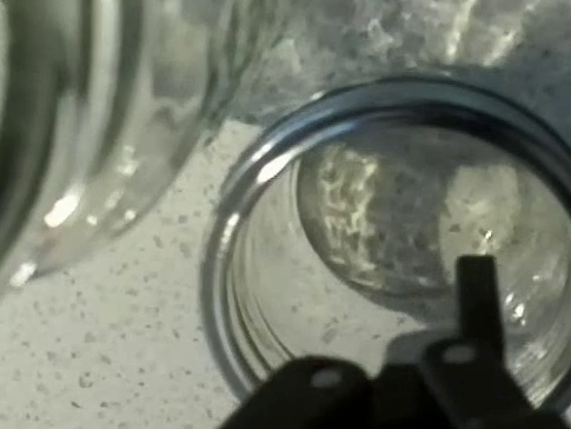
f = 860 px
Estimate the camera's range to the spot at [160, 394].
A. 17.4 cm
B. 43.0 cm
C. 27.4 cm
C.
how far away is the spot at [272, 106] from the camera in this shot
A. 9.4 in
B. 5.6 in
A.
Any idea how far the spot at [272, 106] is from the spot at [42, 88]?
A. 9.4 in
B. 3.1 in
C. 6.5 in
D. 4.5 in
C.
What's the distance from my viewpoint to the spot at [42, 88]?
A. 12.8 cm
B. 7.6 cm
B.
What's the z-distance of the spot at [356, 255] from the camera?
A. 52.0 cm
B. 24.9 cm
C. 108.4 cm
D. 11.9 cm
B.
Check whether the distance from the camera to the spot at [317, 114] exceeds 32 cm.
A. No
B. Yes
A.
